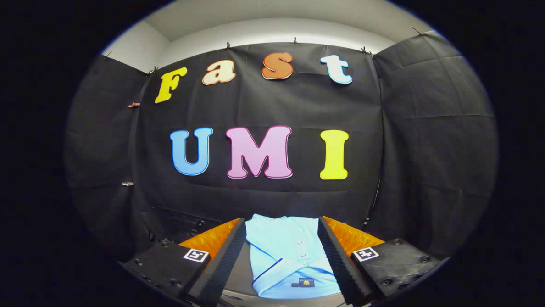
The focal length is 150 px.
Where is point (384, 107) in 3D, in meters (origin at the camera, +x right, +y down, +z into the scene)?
(0.679, -0.335, 0.691)

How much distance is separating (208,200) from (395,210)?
41.26 inches

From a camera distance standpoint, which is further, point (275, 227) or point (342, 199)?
point (342, 199)

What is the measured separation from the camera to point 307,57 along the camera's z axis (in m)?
0.778

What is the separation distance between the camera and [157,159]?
823mm

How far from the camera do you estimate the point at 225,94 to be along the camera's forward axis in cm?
81.0

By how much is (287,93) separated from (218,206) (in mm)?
839

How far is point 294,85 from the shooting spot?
2.558 ft

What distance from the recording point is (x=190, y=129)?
81.5cm

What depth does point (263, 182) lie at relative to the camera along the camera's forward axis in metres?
0.767

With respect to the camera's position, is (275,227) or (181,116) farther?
(181,116)

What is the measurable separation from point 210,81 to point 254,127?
506 mm

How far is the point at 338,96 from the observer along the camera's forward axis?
74.9 cm

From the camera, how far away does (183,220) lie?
1.506ft

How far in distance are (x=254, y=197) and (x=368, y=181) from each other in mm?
641

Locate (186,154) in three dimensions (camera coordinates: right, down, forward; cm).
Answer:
(-52.4, 0.4, 80.9)

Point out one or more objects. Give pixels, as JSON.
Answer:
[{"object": "desk", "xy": [236, 274]}]

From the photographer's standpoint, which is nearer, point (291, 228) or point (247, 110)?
point (291, 228)
